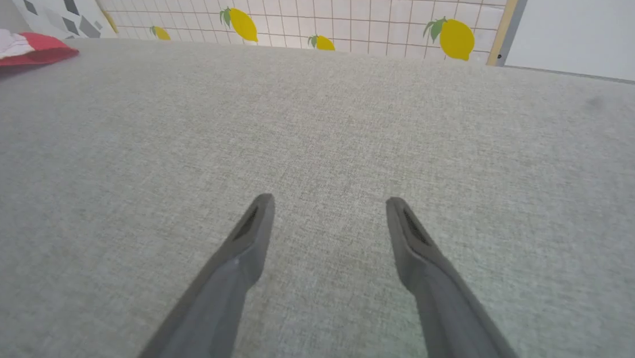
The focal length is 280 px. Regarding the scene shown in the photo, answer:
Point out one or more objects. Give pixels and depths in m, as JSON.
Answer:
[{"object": "garment", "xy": [9, 48], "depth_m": 0.275}]

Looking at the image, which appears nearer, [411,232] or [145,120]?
[411,232]

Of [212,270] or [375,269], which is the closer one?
[212,270]

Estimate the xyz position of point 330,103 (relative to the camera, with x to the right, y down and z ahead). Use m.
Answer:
(0.009, -0.053, 0.198)

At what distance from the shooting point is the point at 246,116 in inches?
7.52

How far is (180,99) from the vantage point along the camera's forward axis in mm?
215

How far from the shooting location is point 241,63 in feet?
0.855

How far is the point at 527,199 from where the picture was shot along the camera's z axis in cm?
12.8

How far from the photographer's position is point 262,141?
0.561 ft

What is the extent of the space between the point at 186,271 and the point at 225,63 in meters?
0.209

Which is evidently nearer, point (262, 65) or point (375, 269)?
point (375, 269)

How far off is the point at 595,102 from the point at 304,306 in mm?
234

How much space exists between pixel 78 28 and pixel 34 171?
1.294 m

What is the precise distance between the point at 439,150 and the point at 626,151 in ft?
0.333

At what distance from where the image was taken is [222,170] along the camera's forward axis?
15.4cm

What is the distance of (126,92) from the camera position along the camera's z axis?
0.757 feet

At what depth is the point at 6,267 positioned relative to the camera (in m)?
0.123

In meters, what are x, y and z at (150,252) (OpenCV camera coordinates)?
(-0.072, 0.032, 0.123)
